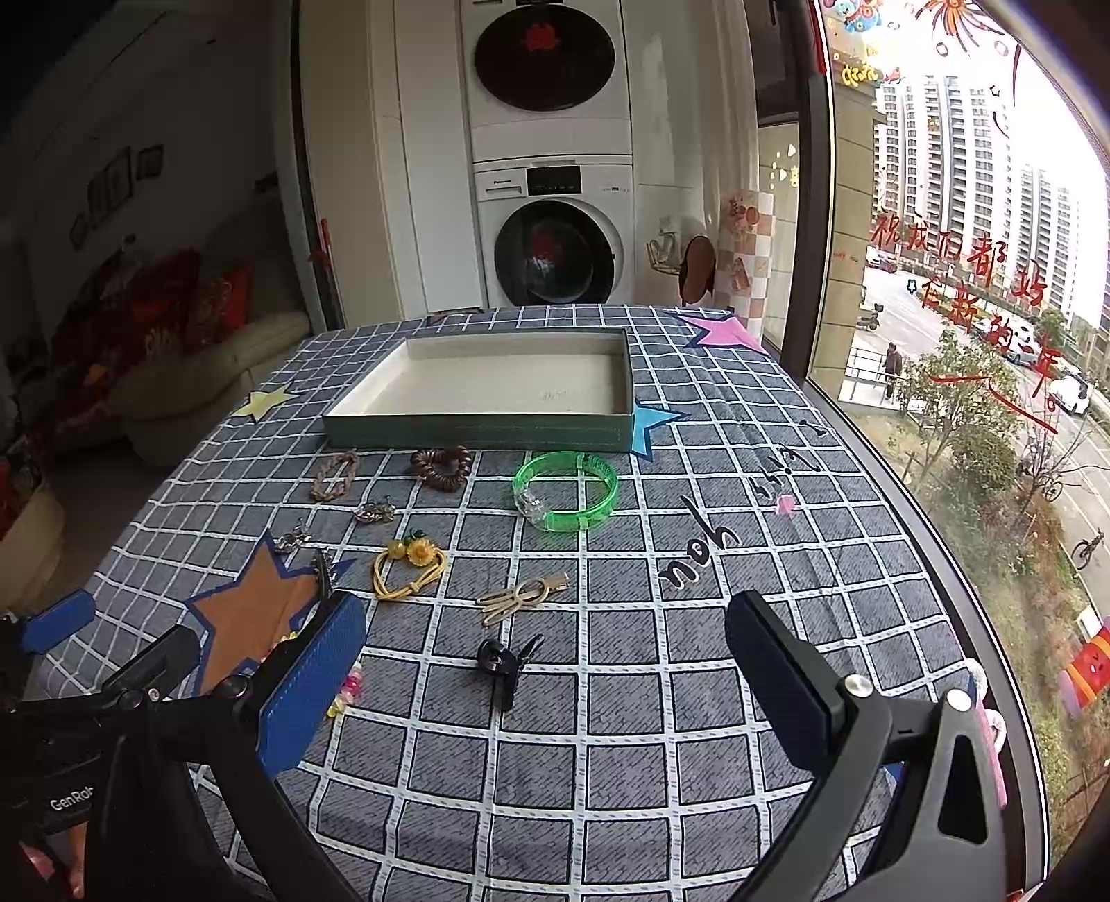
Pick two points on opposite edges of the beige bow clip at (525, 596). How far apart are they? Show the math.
Real size ~ 5.3 cm
Opposite edges: (483, 612), (569, 580)
Size in the image = sqrt((569 - 483)**2 + (612 - 580)**2) = 92 px
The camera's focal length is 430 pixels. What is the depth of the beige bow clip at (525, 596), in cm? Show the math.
Depth = focal length * real size / size in the image = 430 * 5.3 / 92 = 24.8 cm
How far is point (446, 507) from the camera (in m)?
0.308
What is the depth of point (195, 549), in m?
0.281
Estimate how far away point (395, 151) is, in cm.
115.0
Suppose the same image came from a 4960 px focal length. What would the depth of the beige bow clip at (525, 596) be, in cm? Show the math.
Depth = focal length * real size / size in the image = 4960 * 5.3 / 92 = 285.7 cm
